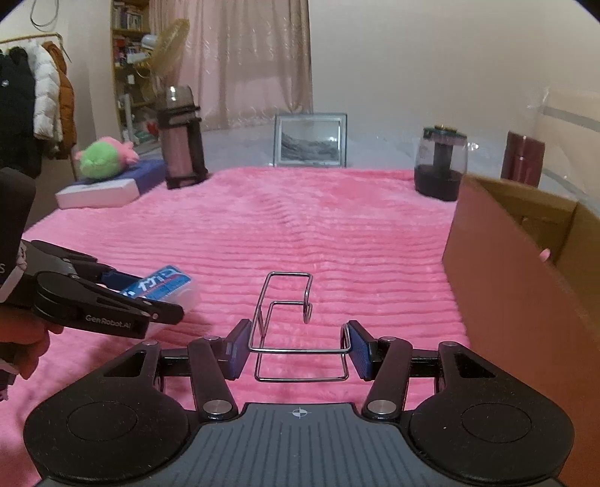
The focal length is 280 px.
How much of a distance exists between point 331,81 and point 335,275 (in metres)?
1.164

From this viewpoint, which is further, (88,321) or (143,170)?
(143,170)

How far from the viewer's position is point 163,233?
48.3 centimetres

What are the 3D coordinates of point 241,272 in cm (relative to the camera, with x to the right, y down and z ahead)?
(-7.6, 1.7, 36.7)

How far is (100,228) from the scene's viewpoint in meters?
0.526

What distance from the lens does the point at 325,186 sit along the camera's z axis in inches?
23.52

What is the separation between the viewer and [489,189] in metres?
0.272

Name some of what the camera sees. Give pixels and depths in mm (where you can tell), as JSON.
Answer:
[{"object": "dark glass jar", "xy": [441, 163]}, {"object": "pink ribbed blanket", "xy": [338, 232], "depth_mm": 432}, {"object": "steel flask", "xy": [180, 139], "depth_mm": 650}, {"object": "bent wire rack", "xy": [300, 351]}, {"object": "box", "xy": [165, 287], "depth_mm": 238}]

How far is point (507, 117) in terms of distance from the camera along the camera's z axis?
3.350ft

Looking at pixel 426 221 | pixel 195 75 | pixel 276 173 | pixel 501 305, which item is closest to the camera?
pixel 501 305

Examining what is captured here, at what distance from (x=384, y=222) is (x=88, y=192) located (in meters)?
0.784

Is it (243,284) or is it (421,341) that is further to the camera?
(243,284)

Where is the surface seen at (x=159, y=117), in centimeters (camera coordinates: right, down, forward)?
(-36.7, -37.5, 60.7)

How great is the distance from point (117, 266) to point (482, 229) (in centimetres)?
50.5

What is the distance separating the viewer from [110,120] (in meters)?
1.476

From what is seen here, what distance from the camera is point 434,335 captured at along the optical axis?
0.251 m

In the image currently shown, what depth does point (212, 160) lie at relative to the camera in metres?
0.961

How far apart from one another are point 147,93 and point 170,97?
5.882 ft
